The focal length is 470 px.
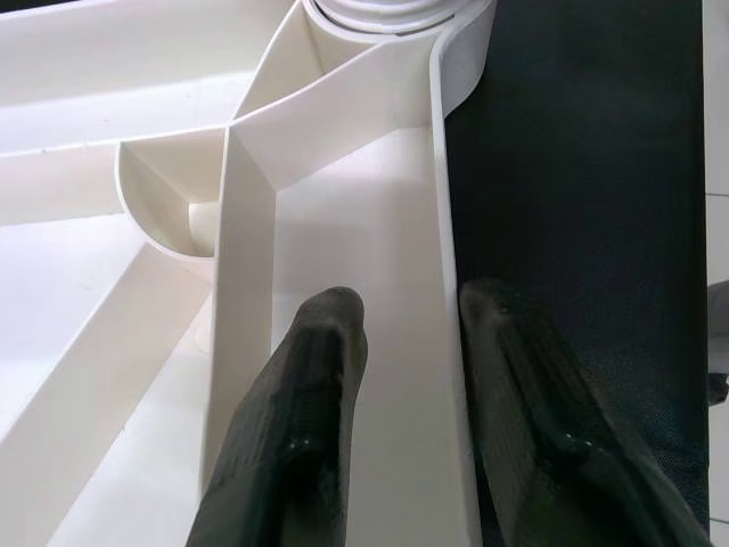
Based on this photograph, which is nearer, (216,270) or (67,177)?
(216,270)

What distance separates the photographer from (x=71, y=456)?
0.410ft

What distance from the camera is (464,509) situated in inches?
2.82

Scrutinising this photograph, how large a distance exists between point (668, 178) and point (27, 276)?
0.656 feet

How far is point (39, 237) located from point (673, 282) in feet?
0.64

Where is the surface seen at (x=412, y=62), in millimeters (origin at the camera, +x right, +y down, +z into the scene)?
(12, -55, 120)

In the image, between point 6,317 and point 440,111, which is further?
point 6,317

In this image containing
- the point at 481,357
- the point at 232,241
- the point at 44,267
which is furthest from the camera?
the point at 44,267

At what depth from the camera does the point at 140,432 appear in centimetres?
12.7

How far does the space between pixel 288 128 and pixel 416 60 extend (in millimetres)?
38

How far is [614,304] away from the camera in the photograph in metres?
0.11

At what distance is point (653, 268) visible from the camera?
11.1cm

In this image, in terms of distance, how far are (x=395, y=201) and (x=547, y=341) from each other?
70 mm

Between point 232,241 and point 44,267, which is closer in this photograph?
point 232,241

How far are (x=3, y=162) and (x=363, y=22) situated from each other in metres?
0.11

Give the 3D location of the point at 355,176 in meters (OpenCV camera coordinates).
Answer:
(-0.004, -0.030, 0.140)

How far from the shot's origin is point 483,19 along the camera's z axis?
0.384ft

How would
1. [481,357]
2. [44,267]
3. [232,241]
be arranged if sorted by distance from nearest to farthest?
[481,357] → [232,241] → [44,267]

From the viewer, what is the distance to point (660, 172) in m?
0.12

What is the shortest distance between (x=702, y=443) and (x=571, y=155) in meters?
0.08

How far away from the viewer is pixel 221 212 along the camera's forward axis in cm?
10.9

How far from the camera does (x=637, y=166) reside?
0.400ft

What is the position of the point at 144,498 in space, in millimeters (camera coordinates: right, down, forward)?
(-58, 58, 118)
